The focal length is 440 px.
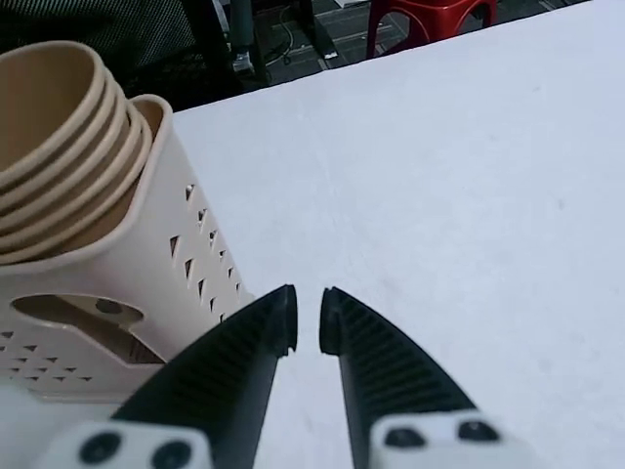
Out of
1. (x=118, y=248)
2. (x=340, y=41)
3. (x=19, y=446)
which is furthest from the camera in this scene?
(x=340, y=41)

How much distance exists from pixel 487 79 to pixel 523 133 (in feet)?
0.238

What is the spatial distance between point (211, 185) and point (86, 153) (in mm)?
240

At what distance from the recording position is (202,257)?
0.636 ft

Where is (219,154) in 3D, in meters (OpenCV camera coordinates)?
(-0.077, -0.064, 0.388)

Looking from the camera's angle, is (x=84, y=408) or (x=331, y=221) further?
(x=331, y=221)

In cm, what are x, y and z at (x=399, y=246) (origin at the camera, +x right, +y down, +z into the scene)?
(6.3, 1.3, 30.2)

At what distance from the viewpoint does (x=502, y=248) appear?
0.952 ft

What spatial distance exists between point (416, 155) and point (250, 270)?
15.8cm

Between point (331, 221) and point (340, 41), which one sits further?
point (340, 41)

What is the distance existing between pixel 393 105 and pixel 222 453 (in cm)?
36.0

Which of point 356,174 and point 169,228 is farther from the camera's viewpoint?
point 356,174

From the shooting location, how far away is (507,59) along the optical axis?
40.5 cm

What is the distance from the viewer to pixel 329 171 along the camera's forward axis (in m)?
0.355

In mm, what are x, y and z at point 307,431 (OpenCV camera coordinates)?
(0, 109, 239)

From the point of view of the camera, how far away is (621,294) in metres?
0.261

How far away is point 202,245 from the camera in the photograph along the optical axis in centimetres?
19.4

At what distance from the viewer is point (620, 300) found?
0.851 ft

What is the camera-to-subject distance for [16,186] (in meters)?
0.120

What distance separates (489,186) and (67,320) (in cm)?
27.8

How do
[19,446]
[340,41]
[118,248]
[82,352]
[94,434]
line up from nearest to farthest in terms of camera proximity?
[94,434] < [118,248] < [82,352] < [19,446] < [340,41]

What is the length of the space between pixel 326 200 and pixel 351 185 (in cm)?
2.3

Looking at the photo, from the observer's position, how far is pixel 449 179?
1.087ft
